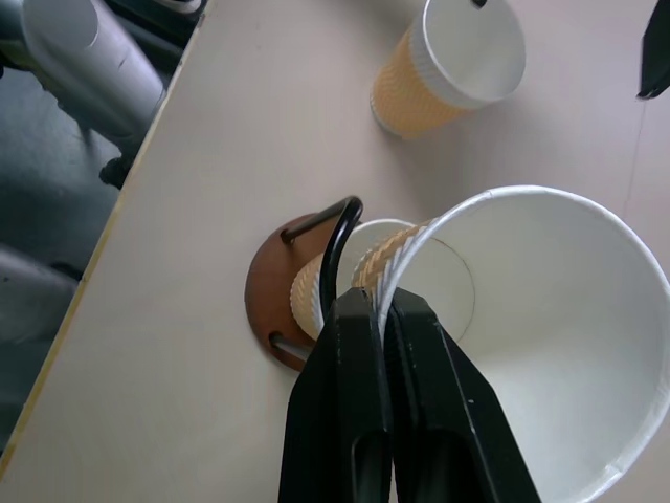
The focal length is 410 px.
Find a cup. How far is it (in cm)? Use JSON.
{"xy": [431, 58], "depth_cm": 21.8}
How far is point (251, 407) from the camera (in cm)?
24.5
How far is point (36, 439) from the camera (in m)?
0.206
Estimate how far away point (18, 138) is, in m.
0.815
